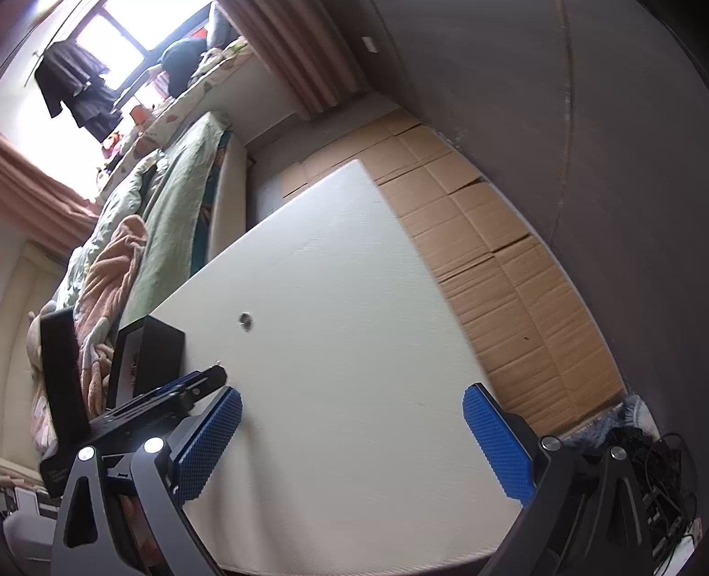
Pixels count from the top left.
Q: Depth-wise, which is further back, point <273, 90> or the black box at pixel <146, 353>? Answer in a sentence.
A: Of point <273, 90> and the black box at pixel <146, 353>, the camera is farther from point <273, 90>.
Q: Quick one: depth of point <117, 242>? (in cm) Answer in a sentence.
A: The distance from the camera to point <117, 242> comes out to 53.5 cm.
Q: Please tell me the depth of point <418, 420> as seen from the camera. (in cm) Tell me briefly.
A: The z-distance from the camera to point <418, 420> is 15.2 cm.
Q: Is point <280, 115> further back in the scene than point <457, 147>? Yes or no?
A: Yes.
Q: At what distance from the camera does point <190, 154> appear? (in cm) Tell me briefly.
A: The distance between the lens and point <190, 154> is 85.2 cm.
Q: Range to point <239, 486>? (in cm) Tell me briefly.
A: The scene depth at point <239, 486> is 18.0 cm.
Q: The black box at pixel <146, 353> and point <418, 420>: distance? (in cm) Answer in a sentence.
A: The black box at pixel <146, 353> and point <418, 420> are 28.4 cm apart.
